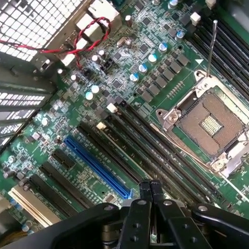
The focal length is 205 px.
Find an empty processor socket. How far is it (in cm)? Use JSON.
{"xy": [210, 122], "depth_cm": 21.2}
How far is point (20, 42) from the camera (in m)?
0.150
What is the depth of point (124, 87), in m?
0.213
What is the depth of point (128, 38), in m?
0.208
